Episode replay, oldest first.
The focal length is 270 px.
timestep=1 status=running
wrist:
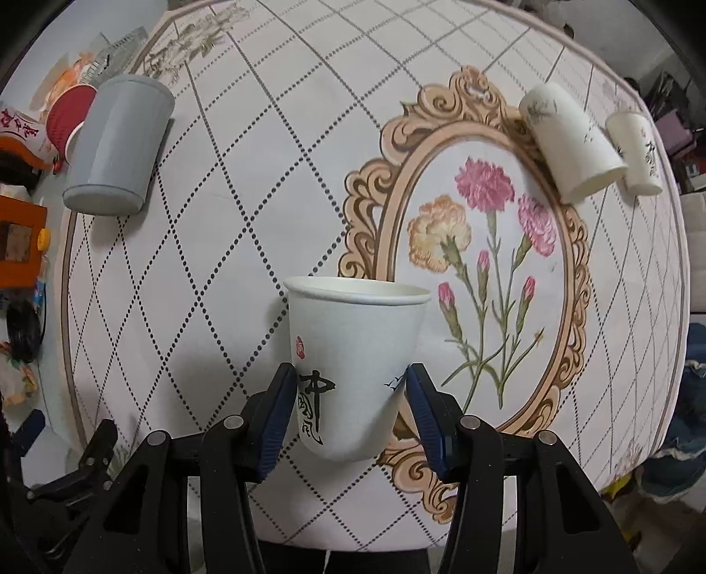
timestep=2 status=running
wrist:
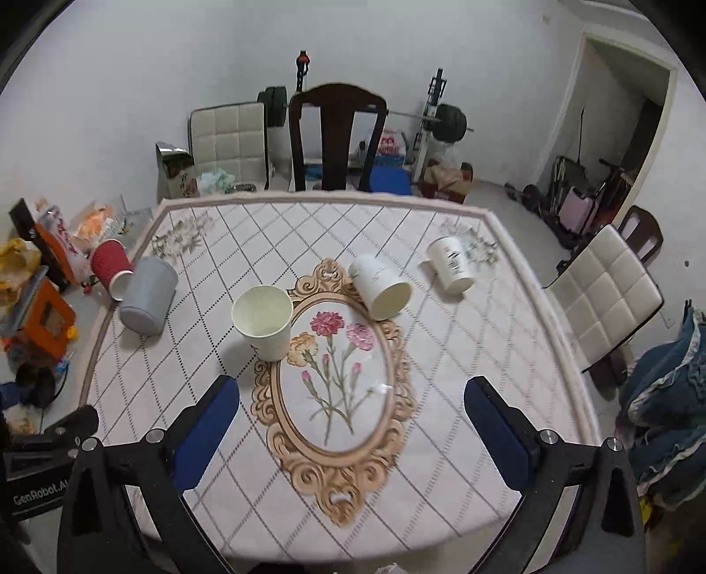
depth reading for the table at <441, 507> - 23.9 cm
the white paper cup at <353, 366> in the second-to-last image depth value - 9.8 cm
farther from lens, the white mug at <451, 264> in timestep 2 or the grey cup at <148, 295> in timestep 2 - the white mug
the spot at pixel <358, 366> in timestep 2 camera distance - 34.9 cm
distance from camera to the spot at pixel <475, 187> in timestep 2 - 232.6 cm
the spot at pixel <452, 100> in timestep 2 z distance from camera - 169.0 cm
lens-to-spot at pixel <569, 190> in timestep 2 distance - 182.0 cm
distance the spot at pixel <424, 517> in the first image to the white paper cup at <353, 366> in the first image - 17.8 cm
